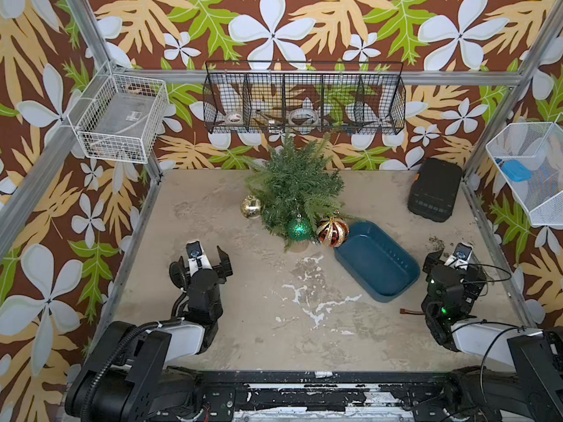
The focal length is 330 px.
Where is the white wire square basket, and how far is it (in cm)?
(121, 117), 87.5 cm
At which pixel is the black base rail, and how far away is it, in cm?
(225, 396), 76.3 cm
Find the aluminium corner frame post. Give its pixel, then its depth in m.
(51, 150), 0.707 m
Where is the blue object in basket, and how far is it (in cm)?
(515, 170), 87.7 cm
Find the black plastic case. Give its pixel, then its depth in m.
(434, 186), 1.150 m
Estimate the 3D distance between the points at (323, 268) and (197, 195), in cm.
53.2
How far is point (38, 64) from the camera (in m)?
0.696
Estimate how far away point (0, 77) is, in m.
0.608
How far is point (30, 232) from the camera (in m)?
0.672
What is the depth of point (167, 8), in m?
0.823
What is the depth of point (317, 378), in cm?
82.0
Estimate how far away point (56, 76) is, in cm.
74.6
